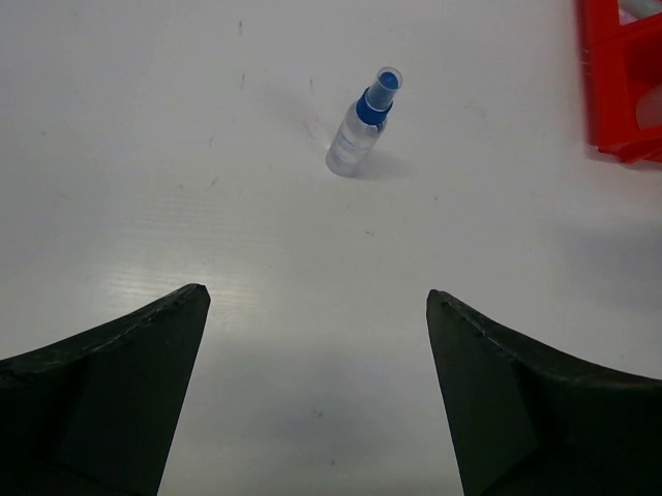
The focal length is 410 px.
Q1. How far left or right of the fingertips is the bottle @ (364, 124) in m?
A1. 0.029 m right

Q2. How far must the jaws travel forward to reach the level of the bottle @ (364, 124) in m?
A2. 0.173 m

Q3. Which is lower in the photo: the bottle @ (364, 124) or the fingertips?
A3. the fingertips

